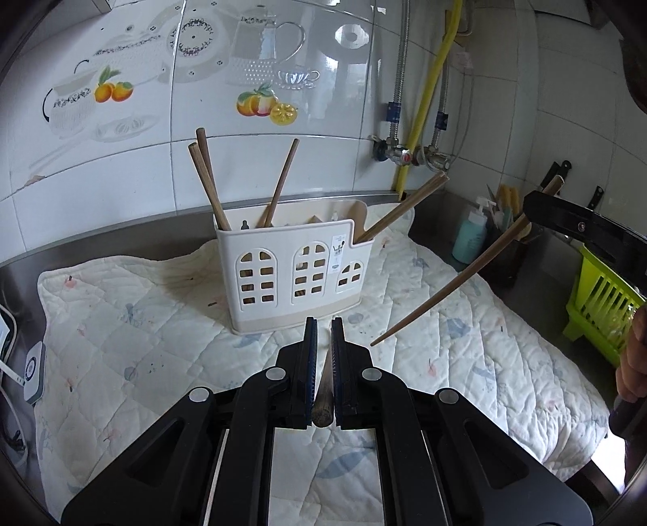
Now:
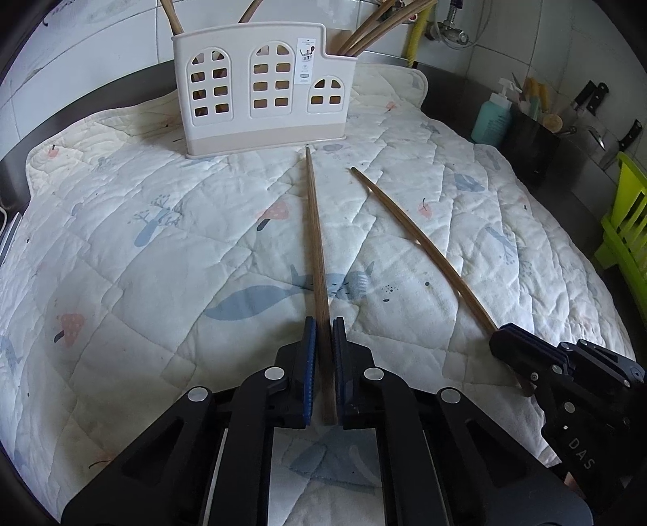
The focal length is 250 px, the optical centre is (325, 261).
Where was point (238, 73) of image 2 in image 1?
[283, 270]
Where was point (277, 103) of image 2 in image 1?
[313, 291]
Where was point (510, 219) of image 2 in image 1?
[490, 350]
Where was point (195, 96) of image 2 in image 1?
[243, 288]
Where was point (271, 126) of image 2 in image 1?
[307, 307]
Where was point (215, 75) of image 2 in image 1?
[262, 272]
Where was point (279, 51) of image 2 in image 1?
[317, 250]
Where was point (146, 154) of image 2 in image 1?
[185, 318]
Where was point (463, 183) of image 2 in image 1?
[454, 329]
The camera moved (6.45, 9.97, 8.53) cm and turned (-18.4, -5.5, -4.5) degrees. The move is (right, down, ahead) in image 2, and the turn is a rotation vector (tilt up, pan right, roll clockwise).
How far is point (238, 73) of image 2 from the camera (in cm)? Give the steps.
Match in image 1: (283, 270)
Lens distortion: too large to triangulate
Depth: about 17.5 cm
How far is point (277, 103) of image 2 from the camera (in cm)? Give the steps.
Match in image 1: (313, 291)
Lens distortion: too large to triangulate
Depth: about 21.6 cm
